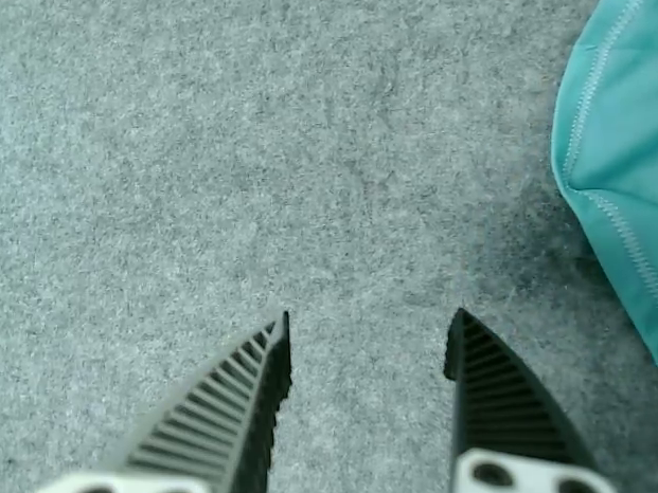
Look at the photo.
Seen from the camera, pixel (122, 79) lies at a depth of 301 mm.
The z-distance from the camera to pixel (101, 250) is 285 mm.
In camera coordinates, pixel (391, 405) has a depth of 222 mm.
